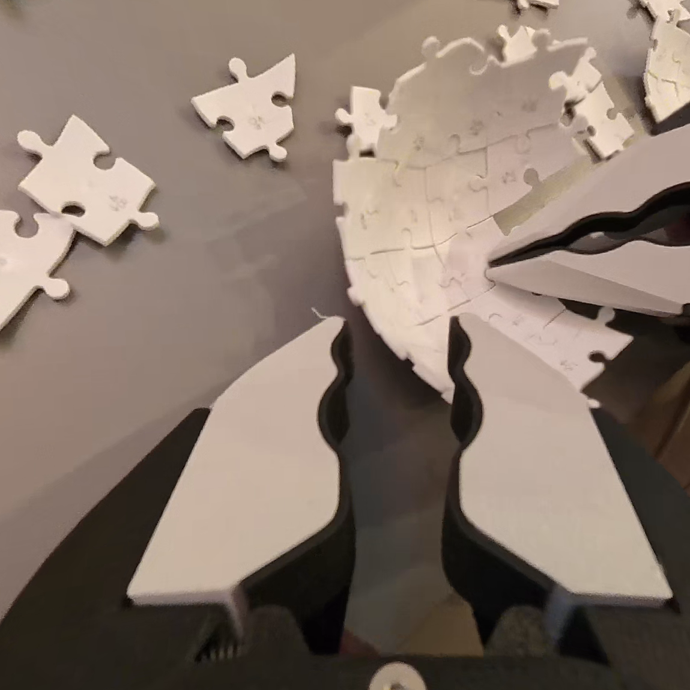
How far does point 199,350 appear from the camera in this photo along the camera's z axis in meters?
0.152

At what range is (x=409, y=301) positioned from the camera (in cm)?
16.2

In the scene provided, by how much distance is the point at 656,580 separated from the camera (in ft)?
0.189

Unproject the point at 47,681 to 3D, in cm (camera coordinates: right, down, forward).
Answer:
(-3.2, 3.8, 5.6)

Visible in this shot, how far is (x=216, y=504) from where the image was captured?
0.076m

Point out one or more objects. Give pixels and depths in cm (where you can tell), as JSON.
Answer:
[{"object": "tabletop", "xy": [198, 407]}, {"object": "half-built puzzle ball", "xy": [423, 188], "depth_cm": 16.7}]

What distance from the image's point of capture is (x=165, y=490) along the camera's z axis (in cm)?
7.9

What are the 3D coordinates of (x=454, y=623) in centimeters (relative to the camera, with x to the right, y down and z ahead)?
(4.5, 11.3, 18.6)

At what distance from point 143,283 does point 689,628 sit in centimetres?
14.9

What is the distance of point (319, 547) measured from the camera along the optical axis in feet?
0.223

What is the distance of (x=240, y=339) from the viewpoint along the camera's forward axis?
15.6 centimetres

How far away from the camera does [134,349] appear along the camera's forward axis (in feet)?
0.483
